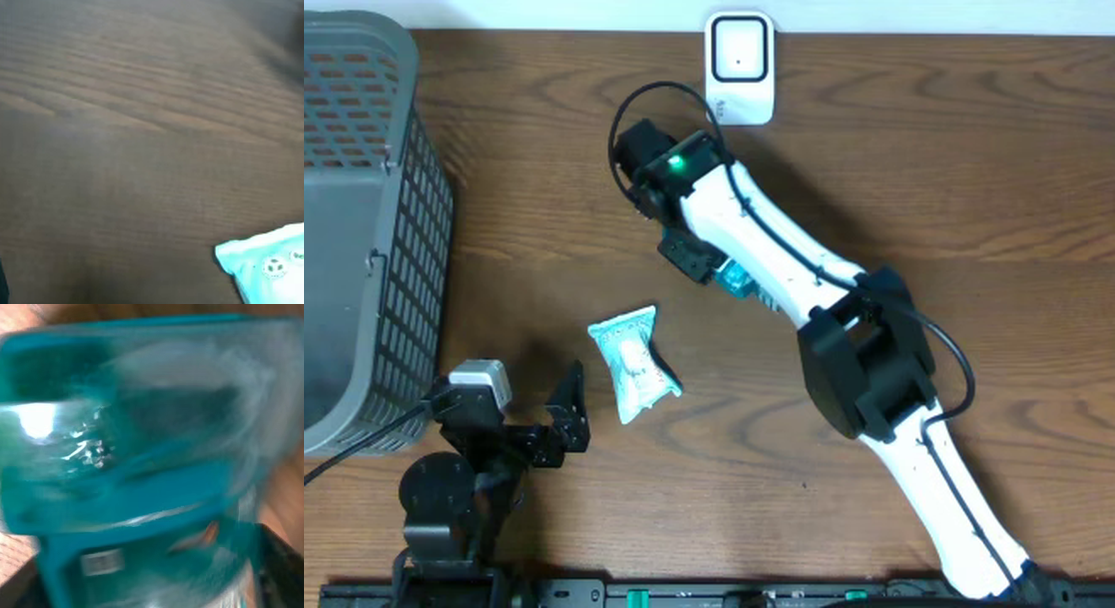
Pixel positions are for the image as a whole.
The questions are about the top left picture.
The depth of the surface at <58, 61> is 341 mm.
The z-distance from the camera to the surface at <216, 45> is 389 mm.
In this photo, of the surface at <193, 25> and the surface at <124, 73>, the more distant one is the surface at <193, 25>.
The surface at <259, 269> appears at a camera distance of 229 mm.
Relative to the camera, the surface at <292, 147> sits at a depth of 318 mm.
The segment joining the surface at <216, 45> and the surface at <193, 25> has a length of 33 mm.
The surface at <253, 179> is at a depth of 292 mm.
